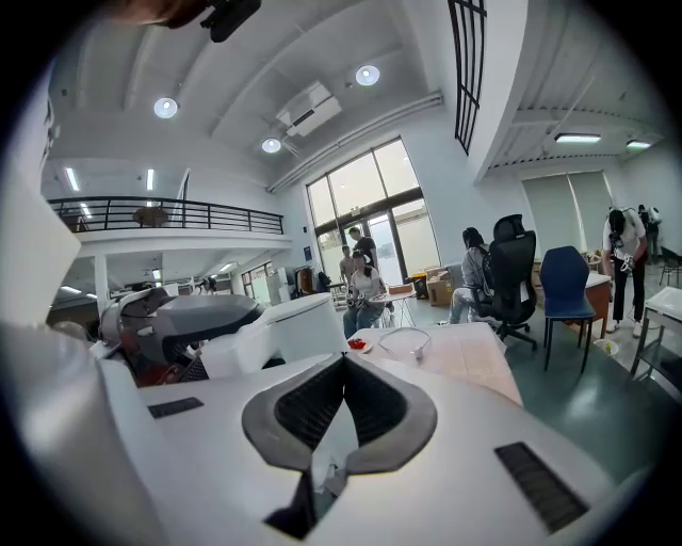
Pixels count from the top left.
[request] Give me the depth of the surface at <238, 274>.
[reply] 6.96 metres.
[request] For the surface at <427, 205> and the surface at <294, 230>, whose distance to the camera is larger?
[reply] The surface at <294, 230>.
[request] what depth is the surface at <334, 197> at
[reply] 4.86 metres.
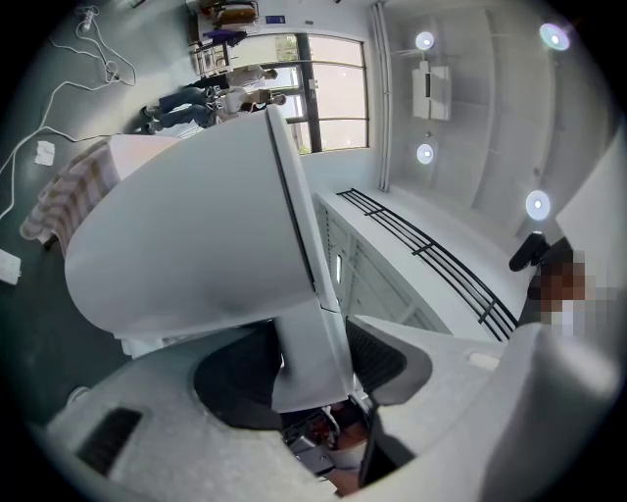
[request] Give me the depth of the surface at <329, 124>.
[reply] 3.52 metres.
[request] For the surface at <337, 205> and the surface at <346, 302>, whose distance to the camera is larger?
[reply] The surface at <346, 302>.
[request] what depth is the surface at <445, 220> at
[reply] 3.08 metres.
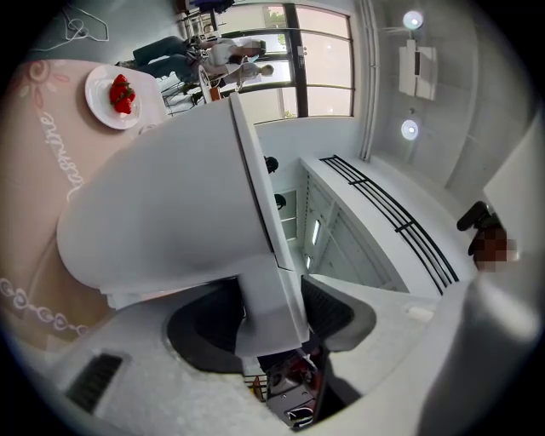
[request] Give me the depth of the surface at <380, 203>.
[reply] 2.25 metres.
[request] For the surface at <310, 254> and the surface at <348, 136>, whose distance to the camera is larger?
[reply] The surface at <310, 254>.
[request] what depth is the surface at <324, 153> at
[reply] 3.88 metres.
